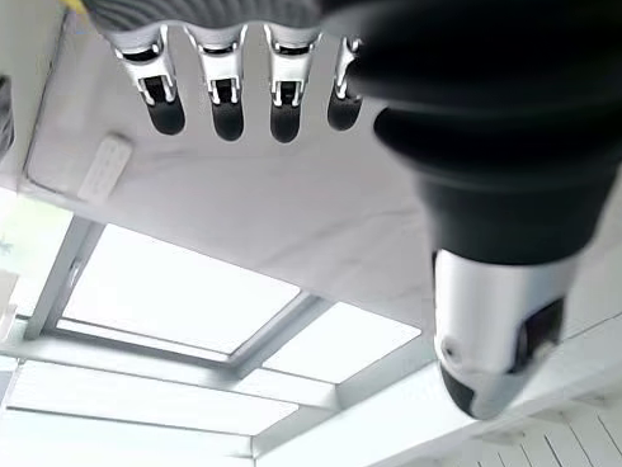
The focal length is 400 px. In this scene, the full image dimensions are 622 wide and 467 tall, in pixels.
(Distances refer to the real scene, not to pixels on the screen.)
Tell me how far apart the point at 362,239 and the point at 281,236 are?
0.264 metres

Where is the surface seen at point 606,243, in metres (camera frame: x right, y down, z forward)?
(1.010, 0.033, 1.428)

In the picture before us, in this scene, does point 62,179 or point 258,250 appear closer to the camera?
point 62,179

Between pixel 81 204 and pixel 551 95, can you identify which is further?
pixel 81 204

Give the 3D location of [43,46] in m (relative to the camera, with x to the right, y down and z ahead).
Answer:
(-0.458, -0.321, 0.652)

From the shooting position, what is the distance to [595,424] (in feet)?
6.130

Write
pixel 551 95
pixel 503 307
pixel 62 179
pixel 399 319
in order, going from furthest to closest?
pixel 399 319 → pixel 62 179 → pixel 503 307 → pixel 551 95

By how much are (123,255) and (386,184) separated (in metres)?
1.264

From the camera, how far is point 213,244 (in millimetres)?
1190

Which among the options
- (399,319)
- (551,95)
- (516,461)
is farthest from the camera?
(516,461)

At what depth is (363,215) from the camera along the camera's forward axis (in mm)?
1201

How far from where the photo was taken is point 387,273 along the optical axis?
142.4 centimetres

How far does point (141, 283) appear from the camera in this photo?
1.909 m

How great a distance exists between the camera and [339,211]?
3.848ft

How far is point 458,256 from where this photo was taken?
3.27 inches

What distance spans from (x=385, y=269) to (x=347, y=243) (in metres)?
0.217

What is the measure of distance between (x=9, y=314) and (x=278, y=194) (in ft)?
2.453

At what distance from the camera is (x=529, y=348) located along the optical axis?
0.095 meters

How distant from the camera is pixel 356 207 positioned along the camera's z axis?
3.856 feet

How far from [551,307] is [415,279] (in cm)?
144.4

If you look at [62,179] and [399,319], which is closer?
[62,179]

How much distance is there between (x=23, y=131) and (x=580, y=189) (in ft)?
3.145

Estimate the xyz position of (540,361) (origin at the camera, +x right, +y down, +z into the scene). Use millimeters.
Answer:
(60, 33, 107)
